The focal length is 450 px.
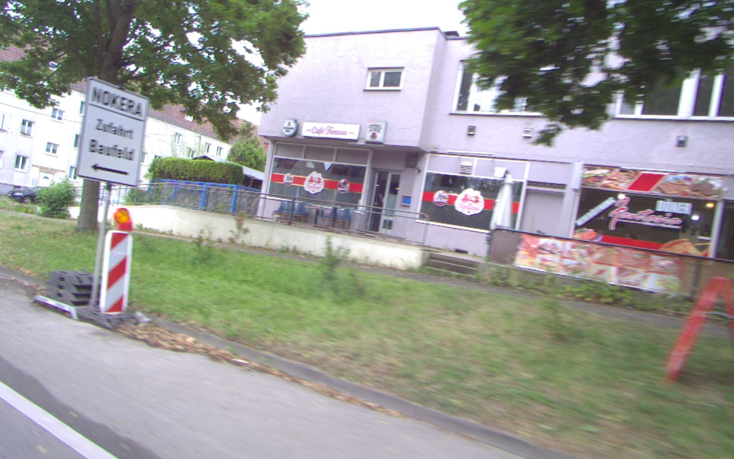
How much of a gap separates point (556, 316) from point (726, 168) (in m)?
9.35

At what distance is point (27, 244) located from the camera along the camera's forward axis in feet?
32.5

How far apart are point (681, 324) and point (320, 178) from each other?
43.0 ft

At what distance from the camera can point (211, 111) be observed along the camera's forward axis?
565 inches

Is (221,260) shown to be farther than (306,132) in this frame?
No

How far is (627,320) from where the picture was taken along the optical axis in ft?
21.3

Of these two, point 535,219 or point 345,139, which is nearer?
point 535,219

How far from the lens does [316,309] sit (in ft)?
20.6

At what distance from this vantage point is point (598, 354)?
5079 mm

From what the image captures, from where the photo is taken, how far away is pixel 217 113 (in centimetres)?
1439

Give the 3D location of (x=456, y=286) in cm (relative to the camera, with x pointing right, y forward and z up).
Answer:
(187, 928, -114)

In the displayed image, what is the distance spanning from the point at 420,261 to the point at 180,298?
6.60 metres

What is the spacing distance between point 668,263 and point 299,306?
7.68m

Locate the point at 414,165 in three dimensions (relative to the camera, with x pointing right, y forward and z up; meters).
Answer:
(1.71, 16.11, 2.21)

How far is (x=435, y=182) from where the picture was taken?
16.4 m

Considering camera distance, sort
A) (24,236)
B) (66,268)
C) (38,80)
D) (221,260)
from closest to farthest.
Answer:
(66,268), (221,260), (24,236), (38,80)

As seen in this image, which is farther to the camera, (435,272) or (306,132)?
(306,132)

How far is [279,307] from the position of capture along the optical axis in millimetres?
6293

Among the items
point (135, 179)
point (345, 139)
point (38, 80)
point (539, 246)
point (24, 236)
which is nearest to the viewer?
point (135, 179)

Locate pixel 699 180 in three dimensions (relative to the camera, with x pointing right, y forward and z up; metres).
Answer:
(8.84, 11.76, 1.25)

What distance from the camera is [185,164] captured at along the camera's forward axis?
21683 mm

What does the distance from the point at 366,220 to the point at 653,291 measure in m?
9.99

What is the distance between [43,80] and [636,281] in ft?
52.5
